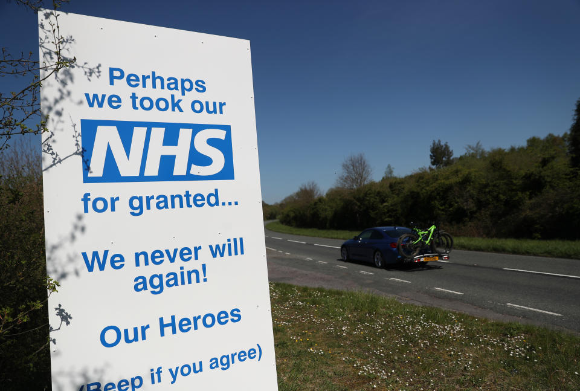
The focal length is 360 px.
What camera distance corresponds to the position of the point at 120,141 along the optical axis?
2154 millimetres

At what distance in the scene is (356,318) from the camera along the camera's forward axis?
5785mm

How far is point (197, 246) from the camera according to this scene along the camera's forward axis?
7.48ft

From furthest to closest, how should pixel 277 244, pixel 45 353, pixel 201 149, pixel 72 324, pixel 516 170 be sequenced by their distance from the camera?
pixel 277 244, pixel 516 170, pixel 45 353, pixel 201 149, pixel 72 324

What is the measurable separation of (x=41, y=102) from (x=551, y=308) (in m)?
7.90

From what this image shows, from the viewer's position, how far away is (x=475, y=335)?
15.7ft

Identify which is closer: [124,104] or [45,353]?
[124,104]

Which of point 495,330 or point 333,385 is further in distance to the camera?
point 495,330

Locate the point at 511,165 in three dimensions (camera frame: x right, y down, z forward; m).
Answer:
(11.28, -1.54, 18.12)

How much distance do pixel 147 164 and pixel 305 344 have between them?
136 inches

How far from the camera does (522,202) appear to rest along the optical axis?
1698 cm

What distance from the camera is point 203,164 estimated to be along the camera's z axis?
7.82 ft

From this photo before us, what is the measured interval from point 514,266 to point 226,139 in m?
11.1

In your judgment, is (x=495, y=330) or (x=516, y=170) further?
(x=516, y=170)

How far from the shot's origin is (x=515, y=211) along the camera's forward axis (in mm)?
17234

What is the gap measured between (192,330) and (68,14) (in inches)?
79.5

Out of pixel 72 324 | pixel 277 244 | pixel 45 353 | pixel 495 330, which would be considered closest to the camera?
pixel 72 324

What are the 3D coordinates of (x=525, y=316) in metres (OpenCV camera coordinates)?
(3.94, 2.02, 5.96)

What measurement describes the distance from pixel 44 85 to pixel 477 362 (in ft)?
15.4

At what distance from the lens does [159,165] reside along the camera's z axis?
2240 millimetres

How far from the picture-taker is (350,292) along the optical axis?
760 centimetres

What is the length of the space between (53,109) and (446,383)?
4023mm

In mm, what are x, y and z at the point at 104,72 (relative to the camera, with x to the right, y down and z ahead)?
(-1140, -756, 2184)
